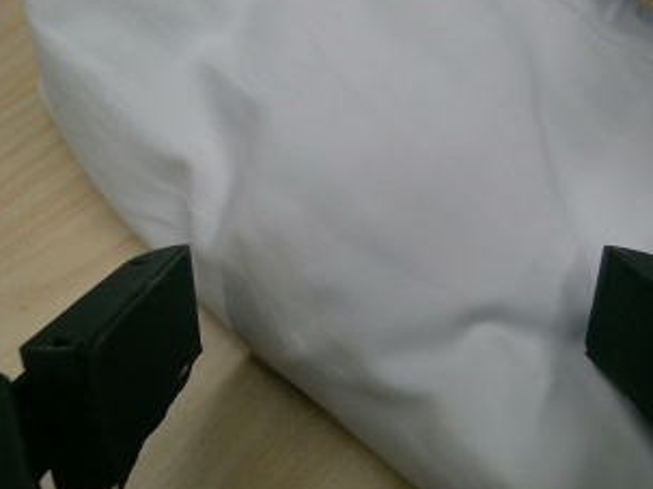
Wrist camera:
Question: Looking at this photo, what's the depth of the spot at pixel (479, 199)? Report lengths in cm. Reply in plain English.
Answer: The z-distance from the camera to the spot at pixel (479, 199) is 10.3 centimetres.

Question: ok so the spot at pixel (5, 67) and the spot at pixel (606, 173), which one is further away from the camera in this shot
Reply in plain English.
Answer: Of the spot at pixel (5, 67) and the spot at pixel (606, 173), the one with the larger depth is the spot at pixel (5, 67).

Question: Estimate the camera's range to the spot at pixel (76, 334). Report lengths in cm. Reply in plain English.
Answer: The z-distance from the camera to the spot at pixel (76, 334) is 6.5 centimetres.

Question: Depth estimate for the cloth at (412, 203), please. Report lengths in cm. Reply in plain English.
Answer: Looking through the camera, the cloth at (412, 203) is about 10.0 centimetres away.

